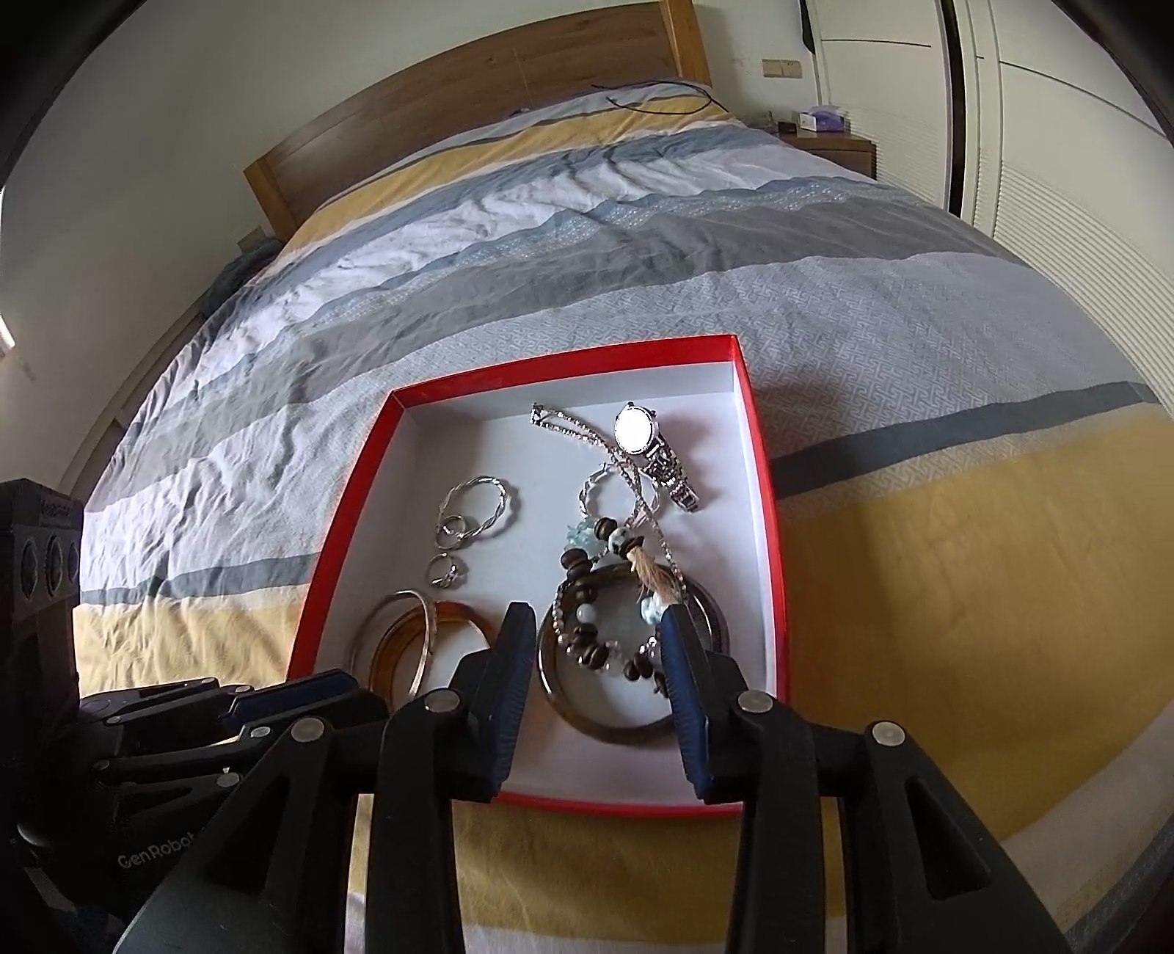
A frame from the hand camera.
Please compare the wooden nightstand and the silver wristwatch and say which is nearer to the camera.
The silver wristwatch.
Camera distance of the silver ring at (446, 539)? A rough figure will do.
~0.22 m.
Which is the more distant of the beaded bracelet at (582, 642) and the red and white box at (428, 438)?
The red and white box.
